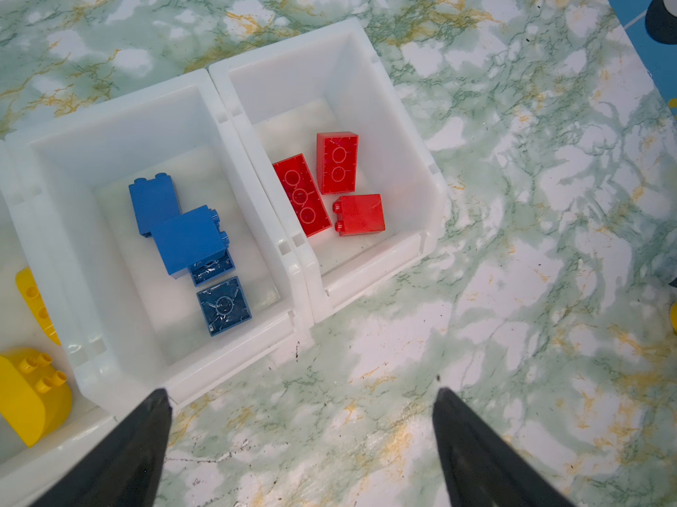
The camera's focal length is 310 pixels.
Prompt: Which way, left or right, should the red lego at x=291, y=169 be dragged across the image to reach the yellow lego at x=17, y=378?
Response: left

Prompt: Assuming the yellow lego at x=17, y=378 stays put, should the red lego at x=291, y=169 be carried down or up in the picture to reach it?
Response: down

